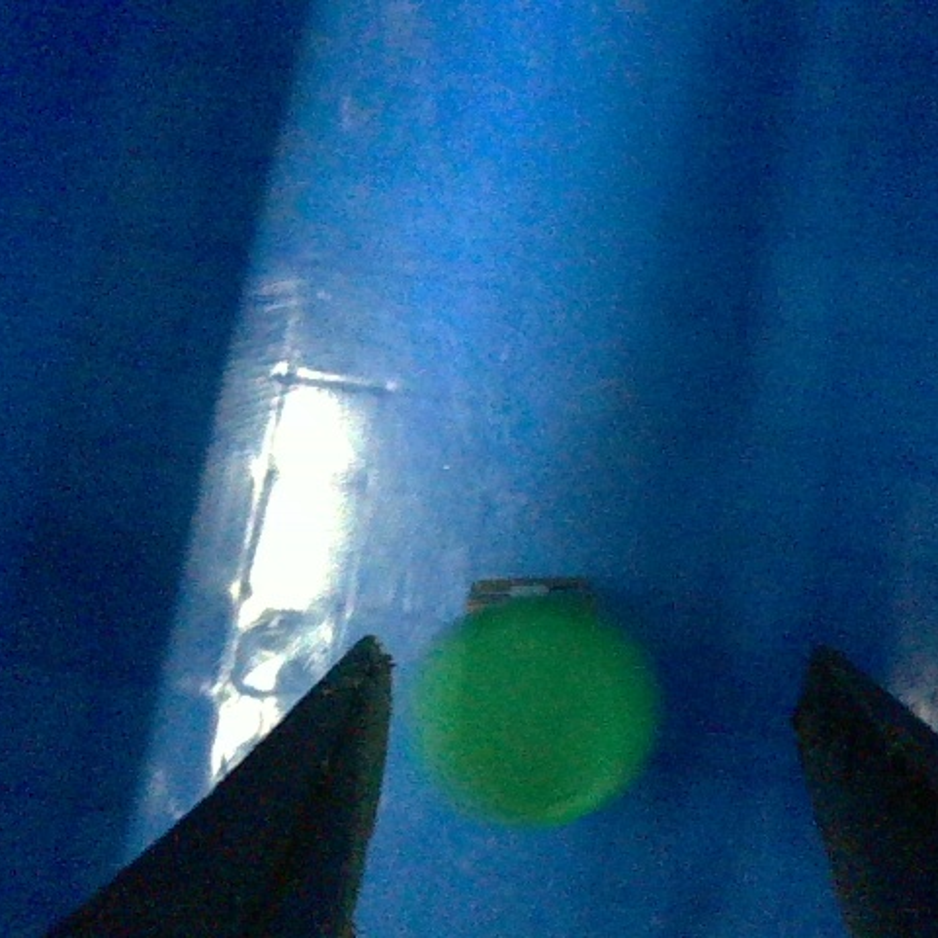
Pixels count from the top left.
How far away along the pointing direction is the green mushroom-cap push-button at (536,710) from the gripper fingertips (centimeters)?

Approx. 0.5 cm.

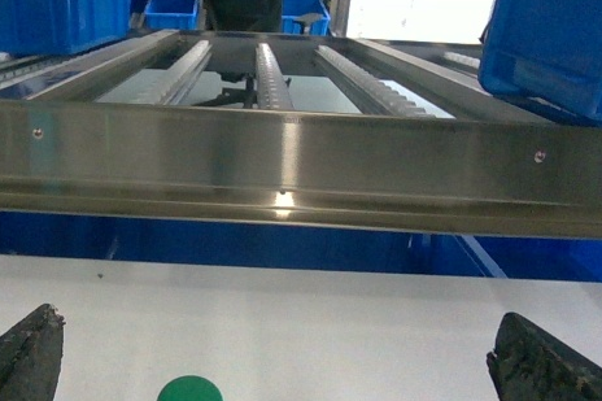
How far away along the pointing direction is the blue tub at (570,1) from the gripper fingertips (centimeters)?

Approx. 36.4 cm.

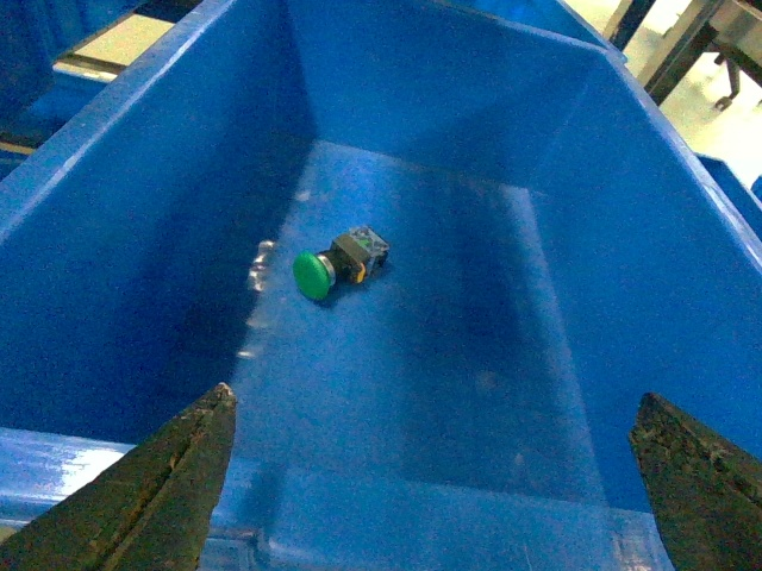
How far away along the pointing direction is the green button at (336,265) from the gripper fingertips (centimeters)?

Approx. 25.8 cm.

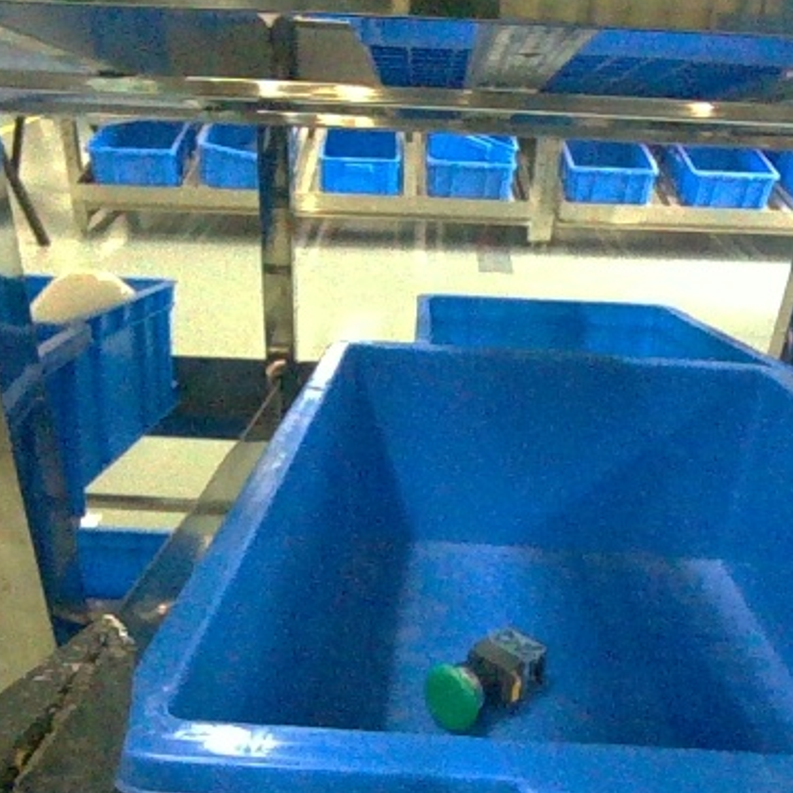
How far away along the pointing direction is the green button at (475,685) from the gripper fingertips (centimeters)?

Approx. 27.8 cm.

